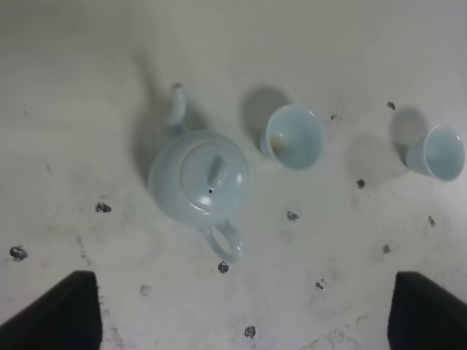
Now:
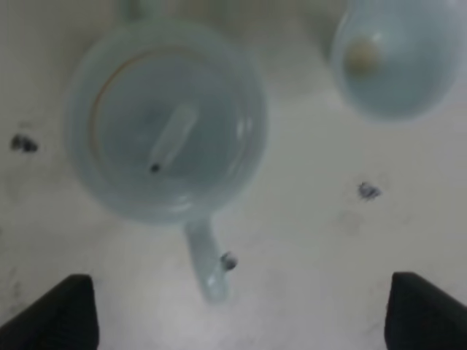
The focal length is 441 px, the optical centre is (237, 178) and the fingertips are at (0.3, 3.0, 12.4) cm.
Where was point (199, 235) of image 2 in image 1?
[225, 228]
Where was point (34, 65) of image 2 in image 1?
[107, 160]
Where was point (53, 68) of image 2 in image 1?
[118, 161]
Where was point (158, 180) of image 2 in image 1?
[213, 196]
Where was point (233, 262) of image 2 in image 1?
[227, 266]
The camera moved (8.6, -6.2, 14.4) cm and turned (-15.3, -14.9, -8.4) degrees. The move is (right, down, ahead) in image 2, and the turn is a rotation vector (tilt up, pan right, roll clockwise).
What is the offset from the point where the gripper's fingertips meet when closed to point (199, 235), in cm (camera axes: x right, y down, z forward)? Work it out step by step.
Match in image 1: (225, 228)
Lens distortion: small
Corrected for the turn = (225, 228) rotated by (15.3, 14.9, 8.4) degrees = (344, 115)
Parallax in x = 344 − 199 = 145 px
Pixels from centre = 344 − 237 = 107 px
Depth = (focal length × move right − pixels from centre × move ahead) ÷ parallax = (441 × 8.6 − 107 × 14.4) ÷ 145 = (3792.6 − 1540.8) ÷ 145 = 2251.8 ÷ 145 = 15.5 cm
Right of the camera = (x − centre x) × depth ÷ focal length = (199 − 237) × 15.5 ÷ 441 = -1.3 cm
Down from the camera = (y − centre y) × depth ÷ focal length = (235 − 178) × 15.5 ÷ 441 = 2.0 cm
From the fingertips = (right, down, depth) − fingertips = (-1.3, 2.0, 15.5) − (0.3, 3.0, 12.4) = (-1.6, -1.0, 3.1) cm
Between the fingers? no
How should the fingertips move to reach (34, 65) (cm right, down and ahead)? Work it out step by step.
Match in image 1: (107, 160)
Lens distortion: small
Corrected for the turn = (107, 160) rotated by (15.3, 14.9, 8.4) degrees = (235, 30)
Parallax in x = 235 − 34 = 201 px
Pixels from centre = 235 − 237 = -2 px
Depth = (focal length × move right − pixels from centre × move ahead) ÷ parallax = (441 × 8.6 − (-2) × 14.4) ÷ 201 = (3792.6 − (-28.8)) ÷ 201 = 3821.4 ÷ 201 = 19.0 cm
Right of the camera ≈ -8.6 cm
Down from the camera ≈ -4.8 cm
From the fingertips = (right, down, depth) − fingertips = (-8.6, -4.8, 19.0) − (0.3, 3.0, 12.4) = (-8.9, -7.8, 6.6) cm
Between the fingers? no
